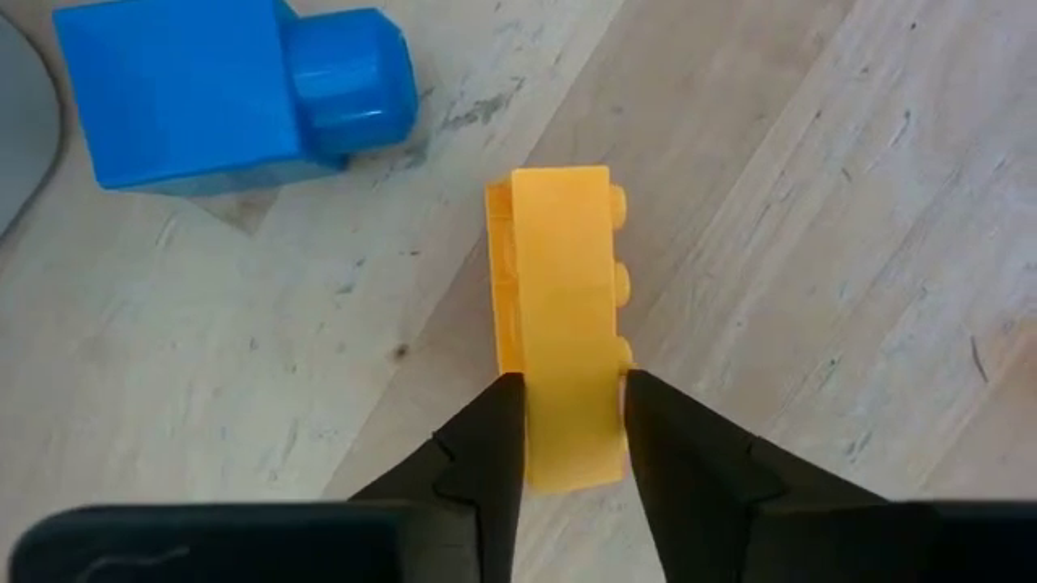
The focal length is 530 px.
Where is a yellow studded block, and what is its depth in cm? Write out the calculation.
Pixel: (558, 324)
Endpoints: (555, 167), (568, 490)
Size in pixels = √((568 − 555)² + (490 − 167)²) = 323 px
True size ≈ 6.4 cm
Depth = focal length × true size / size in pixels = 530 × 6.4 / 323 = 10.5 cm
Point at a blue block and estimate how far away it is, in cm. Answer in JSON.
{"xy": [227, 97], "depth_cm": 9.4}
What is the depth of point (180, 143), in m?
0.094
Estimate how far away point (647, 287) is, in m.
0.134
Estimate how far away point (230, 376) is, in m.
0.134
